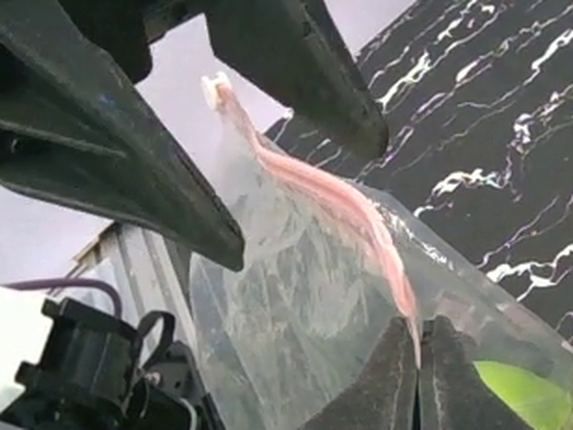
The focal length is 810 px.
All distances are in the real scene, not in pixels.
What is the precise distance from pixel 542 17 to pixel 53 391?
472 mm

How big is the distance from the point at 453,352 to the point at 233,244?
0.092 metres

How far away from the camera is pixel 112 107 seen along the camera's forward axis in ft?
0.639

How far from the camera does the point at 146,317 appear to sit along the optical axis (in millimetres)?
703

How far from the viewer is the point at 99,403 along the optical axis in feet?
1.744

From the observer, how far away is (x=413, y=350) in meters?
0.120

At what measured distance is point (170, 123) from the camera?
0.841m

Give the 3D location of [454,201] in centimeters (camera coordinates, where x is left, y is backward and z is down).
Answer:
(-12.8, -59.7, -1.0)

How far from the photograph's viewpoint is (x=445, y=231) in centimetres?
58.4

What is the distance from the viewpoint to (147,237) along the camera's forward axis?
2.781 ft

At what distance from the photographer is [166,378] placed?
2.214 ft

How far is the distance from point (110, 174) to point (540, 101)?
0.459 metres

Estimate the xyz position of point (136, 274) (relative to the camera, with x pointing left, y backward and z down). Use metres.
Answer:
(0.140, -0.817, 0.058)

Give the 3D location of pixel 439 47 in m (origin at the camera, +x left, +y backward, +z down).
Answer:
(-0.142, -0.730, -0.153)

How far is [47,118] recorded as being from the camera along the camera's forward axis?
0.703 feet

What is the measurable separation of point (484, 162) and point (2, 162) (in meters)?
0.431
